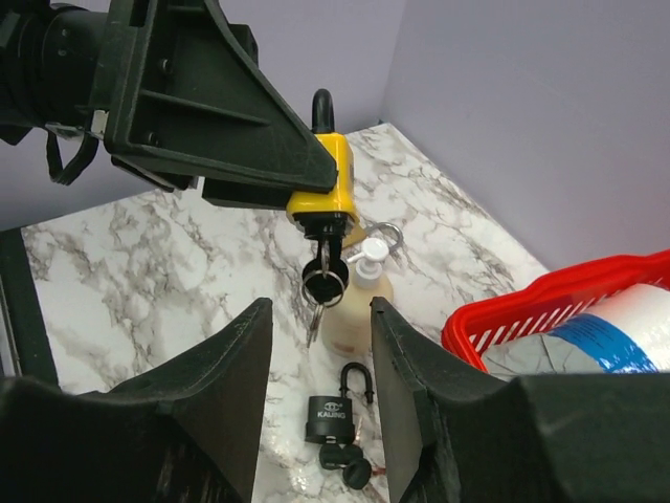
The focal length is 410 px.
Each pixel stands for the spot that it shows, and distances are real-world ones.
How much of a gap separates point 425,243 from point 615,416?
674mm

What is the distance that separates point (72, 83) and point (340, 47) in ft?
2.120

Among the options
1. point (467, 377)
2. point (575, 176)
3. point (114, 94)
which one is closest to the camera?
point (467, 377)

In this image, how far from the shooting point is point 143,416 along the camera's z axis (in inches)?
1.95

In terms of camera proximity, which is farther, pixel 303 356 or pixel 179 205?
pixel 179 205

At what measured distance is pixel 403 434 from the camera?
0.268 feet

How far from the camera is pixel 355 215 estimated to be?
0.568 ft

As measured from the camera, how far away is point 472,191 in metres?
0.783

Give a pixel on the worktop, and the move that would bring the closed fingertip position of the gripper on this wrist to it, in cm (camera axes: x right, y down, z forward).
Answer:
(157, 272), offset (-25.4, 0.8, 44.1)

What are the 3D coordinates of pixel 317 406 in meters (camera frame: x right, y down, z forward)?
(-0.023, 0.177, 0.478)

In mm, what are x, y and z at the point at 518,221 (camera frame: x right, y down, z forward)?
(318, -57, 720)

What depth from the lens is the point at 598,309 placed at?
37.8cm

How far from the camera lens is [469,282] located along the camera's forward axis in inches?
25.80

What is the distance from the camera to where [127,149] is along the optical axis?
150 mm

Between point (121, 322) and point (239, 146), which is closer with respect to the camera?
point (239, 146)

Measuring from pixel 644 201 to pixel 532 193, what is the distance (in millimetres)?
165

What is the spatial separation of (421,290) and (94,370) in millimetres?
453

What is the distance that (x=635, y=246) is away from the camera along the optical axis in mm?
567
